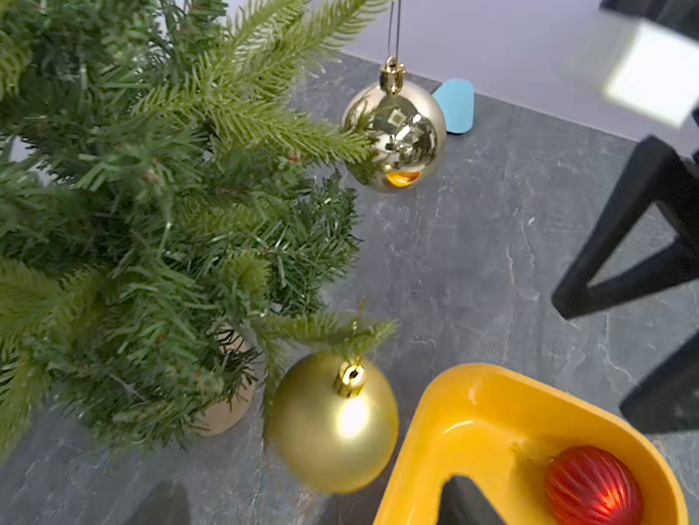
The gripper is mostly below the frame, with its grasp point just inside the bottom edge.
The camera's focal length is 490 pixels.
the yellow tray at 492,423 vs the shiny gold ornament at 395,112 gripper proximity - the shiny gold ornament
lateral move to align with the red ornament at 593,489 - right: 7.5 inches
axial distance tip to the red ornament at 593,489 - 6.0 inches
